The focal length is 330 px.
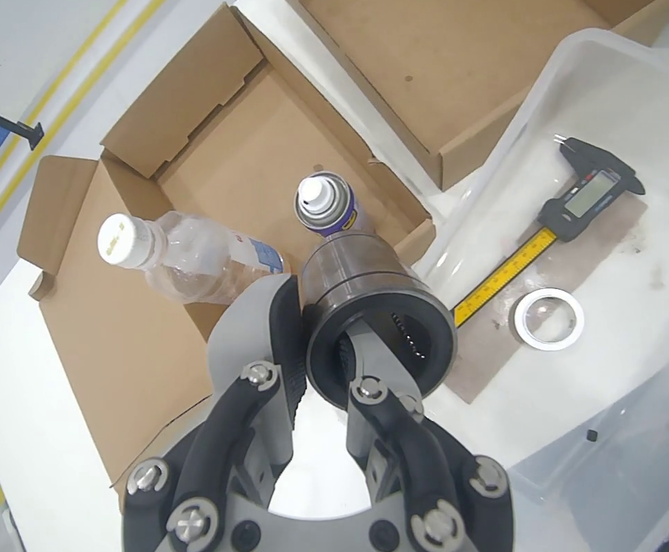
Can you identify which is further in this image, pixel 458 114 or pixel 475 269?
pixel 458 114

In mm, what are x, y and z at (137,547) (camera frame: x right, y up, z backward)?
(-38, -53, -56)

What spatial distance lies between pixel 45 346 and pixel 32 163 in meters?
2.128

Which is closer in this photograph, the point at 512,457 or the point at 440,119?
the point at 512,457

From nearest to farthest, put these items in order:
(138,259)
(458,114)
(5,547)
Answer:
(138,259)
(458,114)
(5,547)

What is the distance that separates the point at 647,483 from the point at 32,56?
8.893ft

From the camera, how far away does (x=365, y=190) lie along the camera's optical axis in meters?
0.334

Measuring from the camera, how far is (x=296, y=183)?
1.175 ft

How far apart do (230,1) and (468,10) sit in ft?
5.702

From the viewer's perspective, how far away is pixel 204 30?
1.120 feet

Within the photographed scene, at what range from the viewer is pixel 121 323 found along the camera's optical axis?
35.6cm

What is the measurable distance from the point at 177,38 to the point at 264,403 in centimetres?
211.7

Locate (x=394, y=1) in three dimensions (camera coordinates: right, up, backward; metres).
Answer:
(0.062, 0.289, -0.358)

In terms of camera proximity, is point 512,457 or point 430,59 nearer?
point 512,457

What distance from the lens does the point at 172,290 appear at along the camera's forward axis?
241 mm

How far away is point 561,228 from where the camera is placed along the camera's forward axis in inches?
10.50

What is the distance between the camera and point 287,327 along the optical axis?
4.52 inches

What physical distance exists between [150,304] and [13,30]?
7.452ft

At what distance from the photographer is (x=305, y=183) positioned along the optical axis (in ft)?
0.740

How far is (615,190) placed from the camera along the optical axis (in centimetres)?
25.9

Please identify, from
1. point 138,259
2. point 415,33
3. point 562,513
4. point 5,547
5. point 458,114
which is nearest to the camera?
point 138,259

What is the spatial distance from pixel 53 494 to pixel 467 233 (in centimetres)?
63.9

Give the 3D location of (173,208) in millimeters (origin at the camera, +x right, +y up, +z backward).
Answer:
(-201, 84, -404)
